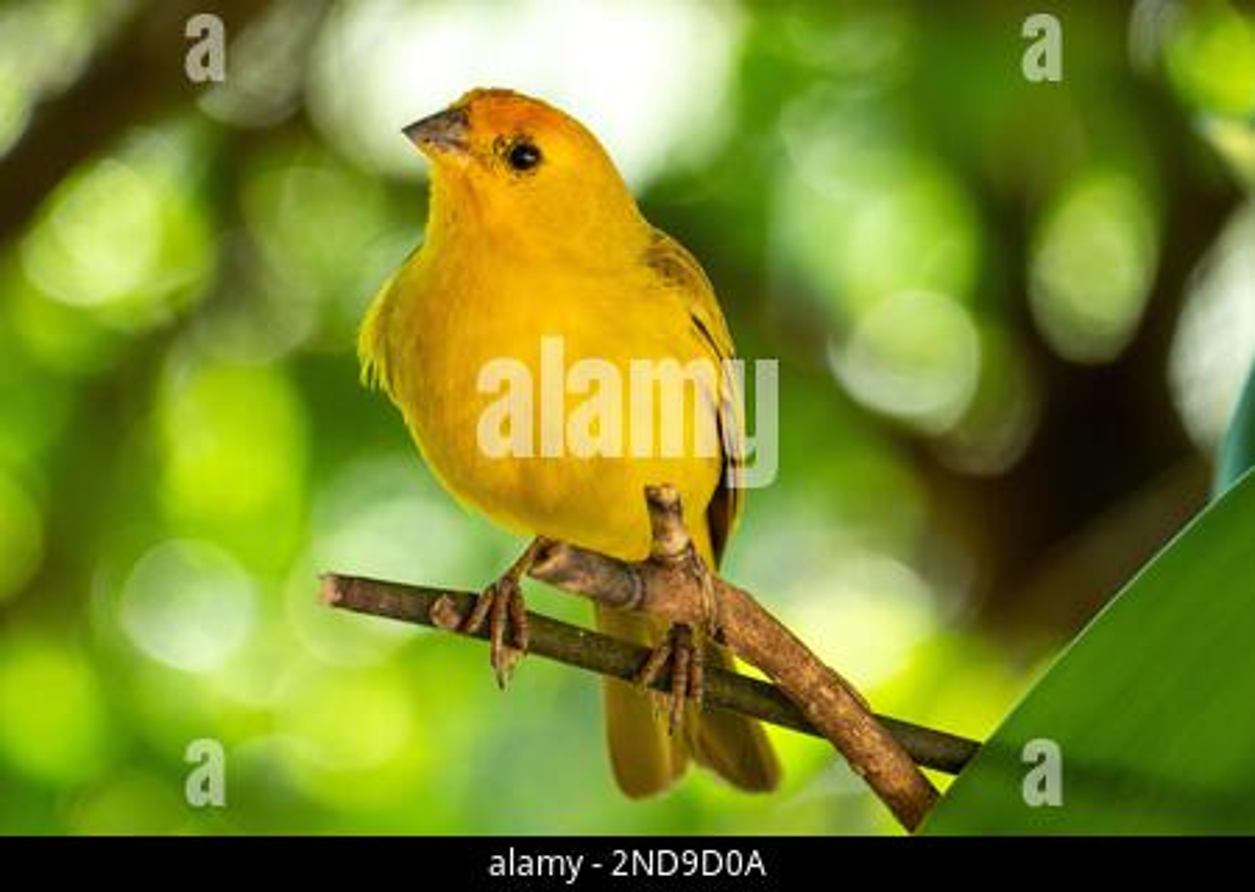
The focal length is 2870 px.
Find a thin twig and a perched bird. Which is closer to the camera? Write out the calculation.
Thin twig: pixel (623, 664), depth ≈ 42.1 cm
Perched bird: pixel (601, 308), depth ≈ 52.1 cm
Compare the depths: 42.1 < 52.1
Closer to the camera: thin twig
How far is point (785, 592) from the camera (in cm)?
72.9
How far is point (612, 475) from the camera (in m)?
0.520
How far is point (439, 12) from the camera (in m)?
0.729
